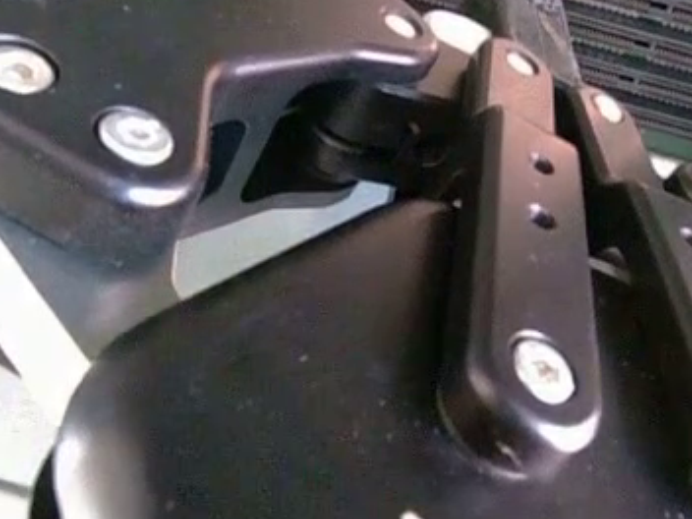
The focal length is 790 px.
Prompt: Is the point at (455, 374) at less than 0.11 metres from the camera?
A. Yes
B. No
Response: A

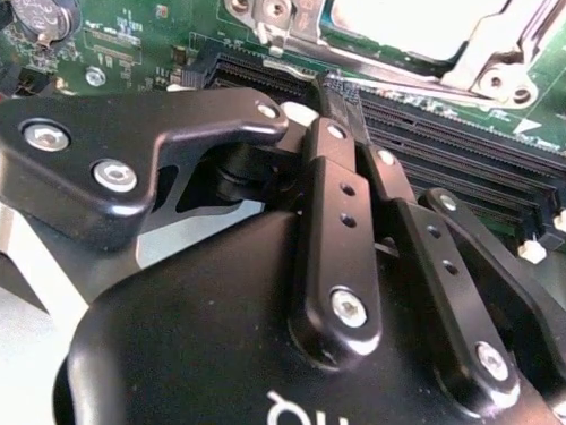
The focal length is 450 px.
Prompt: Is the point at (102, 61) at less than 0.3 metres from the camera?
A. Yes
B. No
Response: A

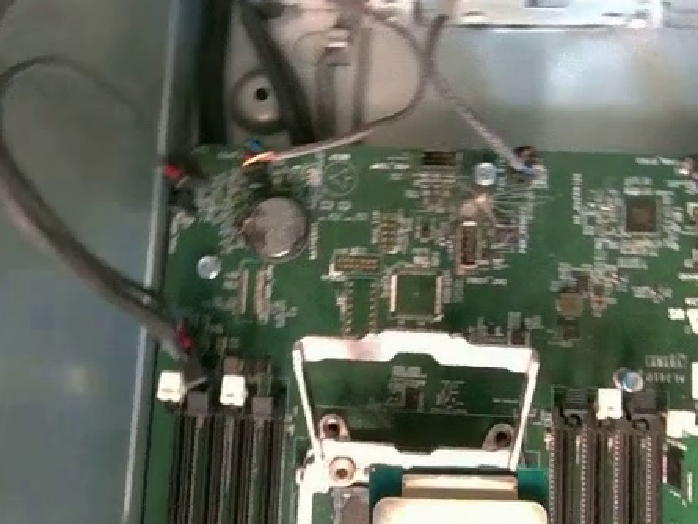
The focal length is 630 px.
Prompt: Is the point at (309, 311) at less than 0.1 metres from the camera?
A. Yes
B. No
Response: B

